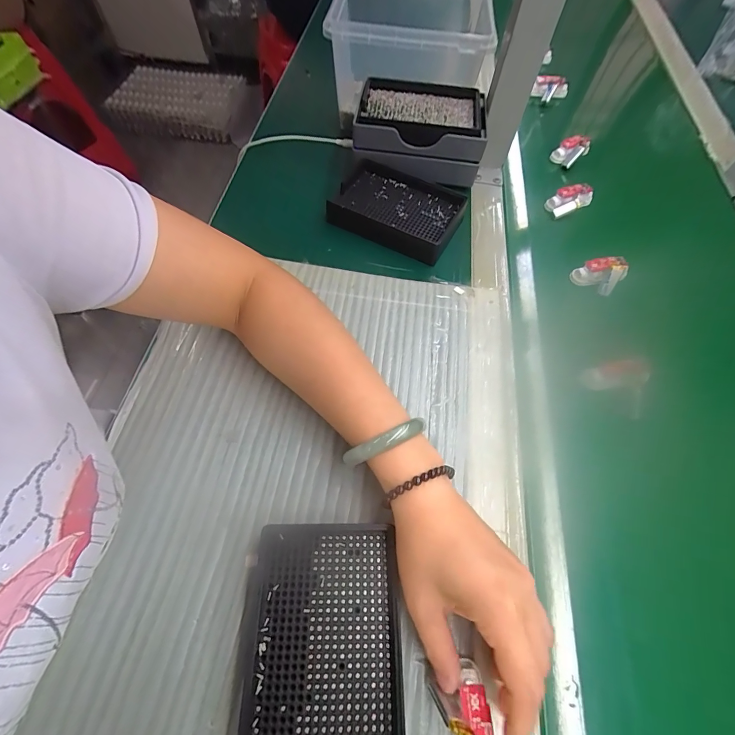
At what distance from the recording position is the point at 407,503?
0.229 meters

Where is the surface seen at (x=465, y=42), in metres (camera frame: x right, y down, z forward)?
(0.108, -0.359, 0.410)

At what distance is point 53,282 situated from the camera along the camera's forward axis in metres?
0.201

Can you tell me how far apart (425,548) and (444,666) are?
0.069 m

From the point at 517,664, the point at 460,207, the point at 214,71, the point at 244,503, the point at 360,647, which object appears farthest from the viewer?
the point at 214,71

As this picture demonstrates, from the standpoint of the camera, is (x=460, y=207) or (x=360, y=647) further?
(x=460, y=207)

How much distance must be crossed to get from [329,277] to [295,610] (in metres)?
0.298

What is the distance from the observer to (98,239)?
0.207m

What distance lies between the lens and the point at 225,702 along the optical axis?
22.6 centimetres

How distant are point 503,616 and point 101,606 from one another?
0.829 feet

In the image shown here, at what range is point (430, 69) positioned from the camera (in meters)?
0.438

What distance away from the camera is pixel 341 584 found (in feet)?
0.803

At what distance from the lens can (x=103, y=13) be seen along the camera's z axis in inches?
72.02

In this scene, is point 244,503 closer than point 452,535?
No

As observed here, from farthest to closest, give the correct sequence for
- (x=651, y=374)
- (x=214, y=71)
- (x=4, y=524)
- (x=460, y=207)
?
(x=214, y=71), (x=651, y=374), (x=460, y=207), (x=4, y=524)

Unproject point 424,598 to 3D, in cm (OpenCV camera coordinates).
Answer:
(3.2, 13.3, 21.3)

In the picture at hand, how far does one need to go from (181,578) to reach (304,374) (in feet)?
0.530

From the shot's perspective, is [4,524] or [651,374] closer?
[4,524]

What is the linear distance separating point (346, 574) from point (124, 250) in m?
0.246

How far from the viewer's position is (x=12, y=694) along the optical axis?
0.521 ft

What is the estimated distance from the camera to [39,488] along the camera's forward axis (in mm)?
171

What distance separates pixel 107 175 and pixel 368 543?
0.925 feet

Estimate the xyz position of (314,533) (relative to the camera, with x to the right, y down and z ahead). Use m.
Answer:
(-0.037, 0.115, 0.257)
